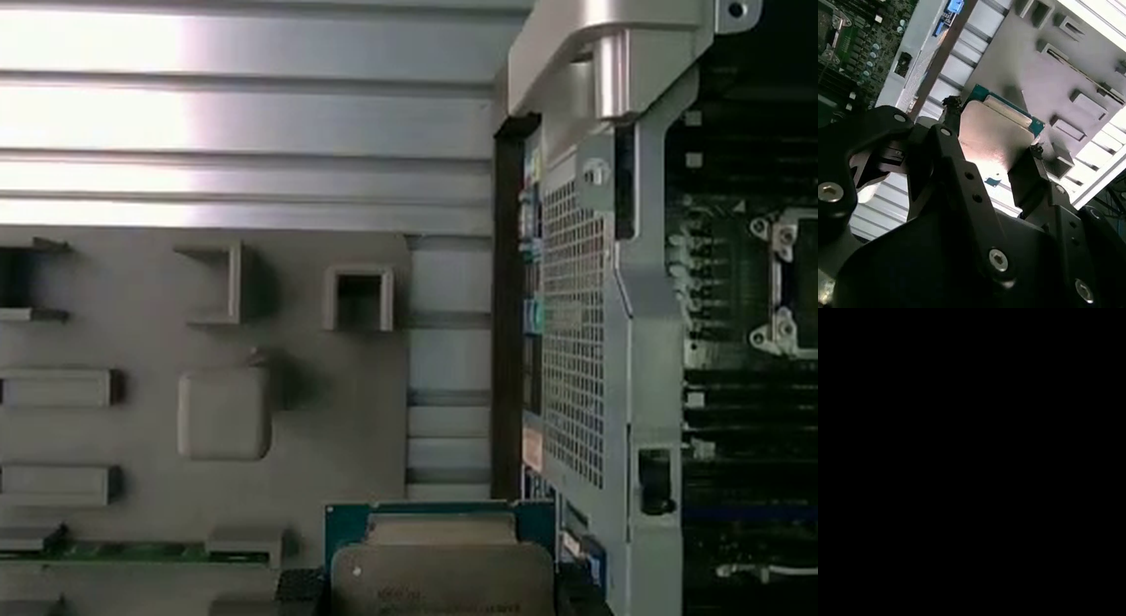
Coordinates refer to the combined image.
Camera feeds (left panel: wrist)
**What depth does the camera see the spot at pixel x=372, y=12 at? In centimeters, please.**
~40.2 centimeters

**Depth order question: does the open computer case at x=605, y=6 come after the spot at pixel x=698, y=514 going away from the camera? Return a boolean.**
false

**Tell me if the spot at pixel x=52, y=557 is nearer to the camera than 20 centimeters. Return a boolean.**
false

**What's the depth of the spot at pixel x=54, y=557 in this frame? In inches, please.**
~14.4 inches

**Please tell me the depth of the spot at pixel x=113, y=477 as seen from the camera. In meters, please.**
~0.379 meters

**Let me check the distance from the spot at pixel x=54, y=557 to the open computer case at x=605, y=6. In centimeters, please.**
~33.4 centimeters

